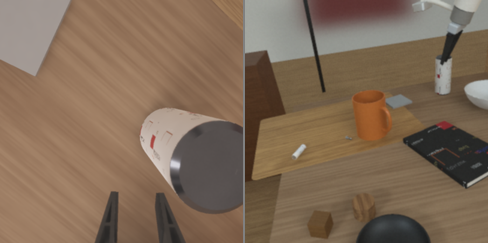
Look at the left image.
Looking at the wrist camera feed, what's the up/down separation between the tile near <13, 29> and the gripper's pointing line?
=> up: 6.9cm
The tile near <13, 29> is to the right of the end effector, true? Write 1 for yes and 0 for no.
=> 0
Please estimate how far the tile near <13, 29> lies ahead of the gripper tips along its pointing axis.
=> 14.3cm
